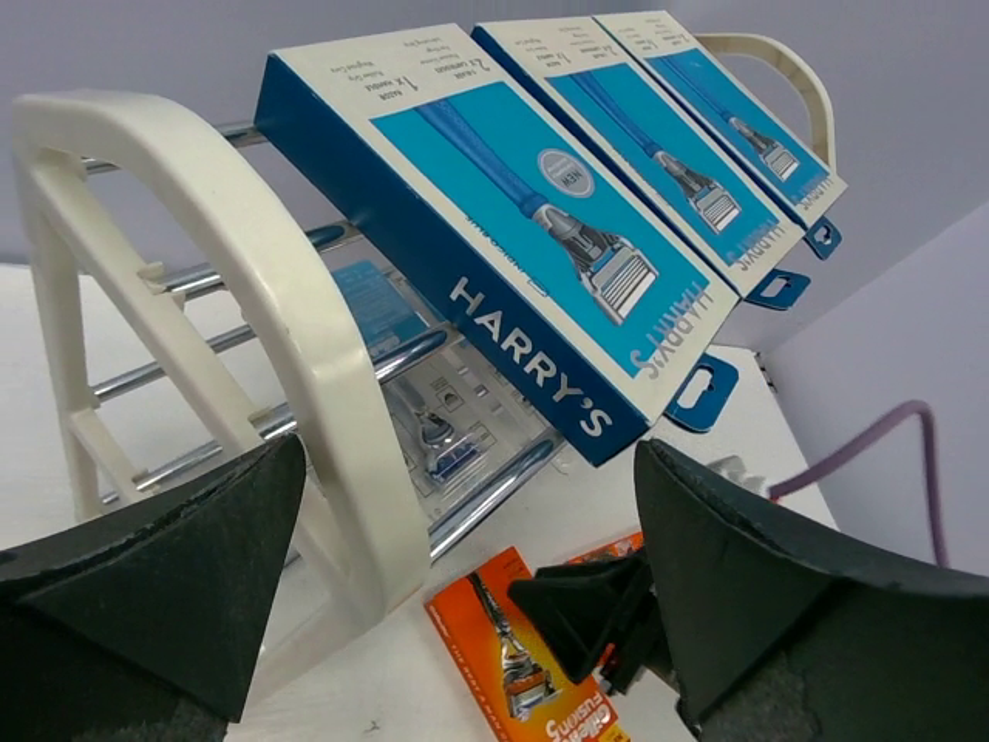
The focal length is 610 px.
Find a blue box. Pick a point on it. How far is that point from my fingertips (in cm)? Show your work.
Where the fingertips would meet: at (470, 448), depth ≈ 14.9 cm
Blue box: at (584, 300), depth ≈ 22.1 cm
Ahead = object depth - fingertip depth = 22.1 - 14.9 = 7.2 cm
Right of the fingertips ≈ 3.9 cm
Down from the fingertips ≈ -4.5 cm
Total distance = sqrt(ahead^2 + right^2 + down^2) = sqrt(7.2^2 + 3.9^2 + (-4.5)^2) = 9.3 cm
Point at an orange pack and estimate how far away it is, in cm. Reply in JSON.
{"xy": [527, 699], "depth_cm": 50.9}
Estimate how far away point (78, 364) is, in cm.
29.0
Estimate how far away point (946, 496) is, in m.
0.799
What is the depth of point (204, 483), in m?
0.107
